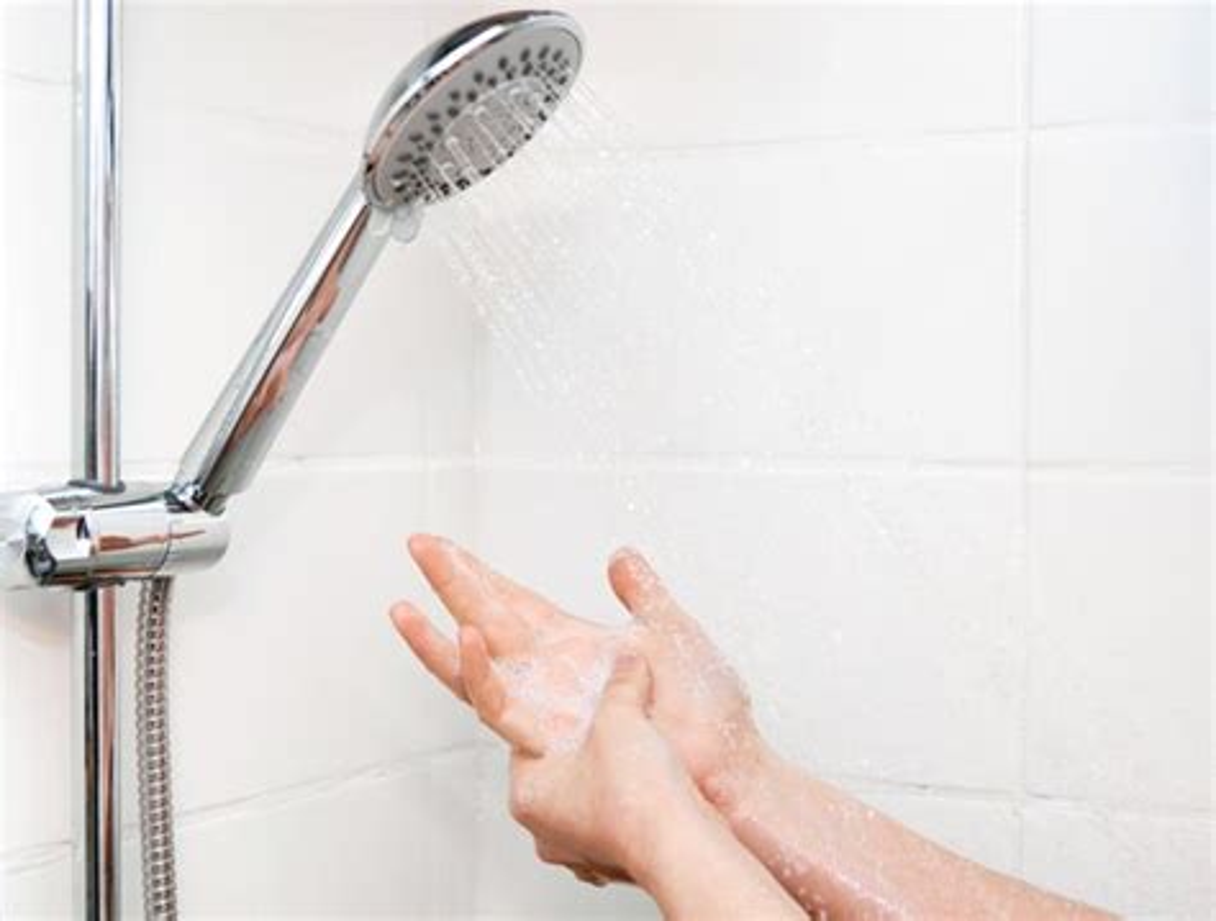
Please, the length of the shower head nozzle plate @ (468, 106), in millimetres?
=> 93 mm
The chrome shower head @ (383, 193), length end to end, in millimetres?
=> 214 mm
